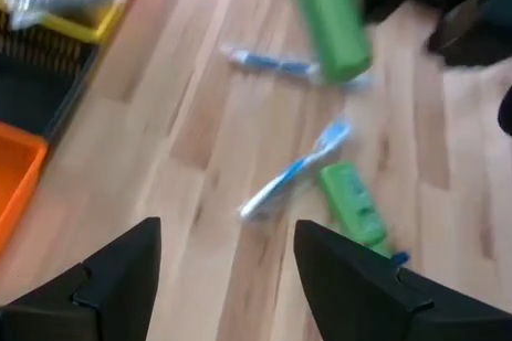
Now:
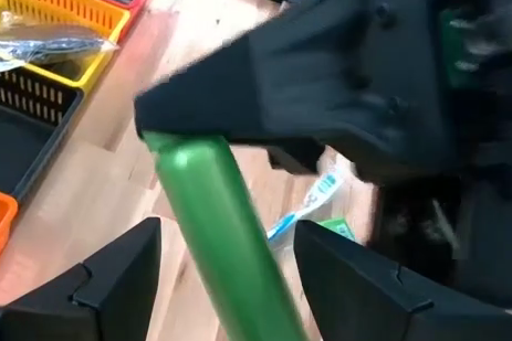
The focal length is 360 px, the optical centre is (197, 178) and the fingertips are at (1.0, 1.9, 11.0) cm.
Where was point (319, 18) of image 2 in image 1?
out of view
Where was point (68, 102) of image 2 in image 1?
[85, 54]
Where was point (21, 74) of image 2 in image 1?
[39, 29]
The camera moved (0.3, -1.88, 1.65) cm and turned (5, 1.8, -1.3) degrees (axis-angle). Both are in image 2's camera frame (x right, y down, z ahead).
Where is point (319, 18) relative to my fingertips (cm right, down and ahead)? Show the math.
In image 1: out of view, so can't triangulate
Estimated depth ≈ 10.0 cm
Right of the camera = (x - centre x) * depth / focal length = (319 - 197) * 10.0 / 360 = 3.4 cm
Down from the camera = (y - centre y) * depth / focal length = (18 - 178) * 10.0 / 360 = -4.4 cm
Offset = (right, down, depth) - fingertips = (3.4, -4.4, 10.0) - (1.0, 1.9, 11.0) = (2.4, -6.3, -1.0) cm
Between the fingers? no
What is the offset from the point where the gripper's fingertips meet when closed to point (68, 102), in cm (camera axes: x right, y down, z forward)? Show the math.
In image 1: (85, 54)
Lens distortion: small
Corrected for the turn = (85, 54) rotated by (-5, -1.8, 1.3) degrees = (78, 85)
Parallax in y = 85 - 102 = -17 px
Pixels from centre = 85 - 178 = -93 px
Depth = (focal length * move down - pixels from centre * move ahead) / parallax = (360 * (-1.88) - (-93) * 1.65) / (-17) = (-676.8 - (-153.45)) / (-17) = -523.35 / (-17) = 30.8 cm
Right of the camera ≈ -11.2 cm
Down from the camera ≈ -6.6 cm
Offset = (right, down, depth) - fingertips = (-11.2, -6.6, 30.8) - (1.0, 1.9, 11.0) = (-12.2, -8.5, 19.8) cm
Between the fingers? no
